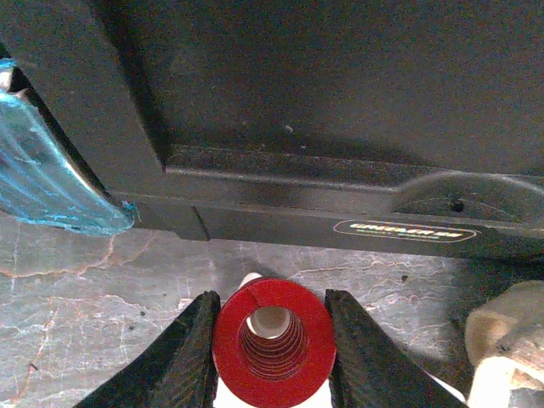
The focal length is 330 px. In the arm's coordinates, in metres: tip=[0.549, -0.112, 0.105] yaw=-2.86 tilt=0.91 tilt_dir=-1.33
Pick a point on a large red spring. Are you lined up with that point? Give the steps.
Large red spring: at (274, 361)
Spot straight below the gripper: (276, 331)
Gap right in the picture ~ -0.001 m
Gap up in the picture ~ -0.009 m
Picture right, in the arm's axes = (cos(yaw), sin(yaw)) = (cos(-2.86), sin(-2.86)) = (-0.961, -0.278)
Picture up, in the arm's axes = (-sin(yaw), cos(yaw)) = (0.278, -0.961)
Move = gap right * picture right + gap up * picture up = -0.001 * (-0.961, -0.278) + (-0.009) * (0.278, -0.961) = (-0.002, 0.009) m
Target = tip + move = (0.549, -0.112) + (-0.002, 0.009) = (0.547, -0.103) m
Length of the move = sqrt((-0.002)**2 + 0.009**2) = 0.009 m
Lined up (within 0.02 m)? 0.009 < 0.02, so yes
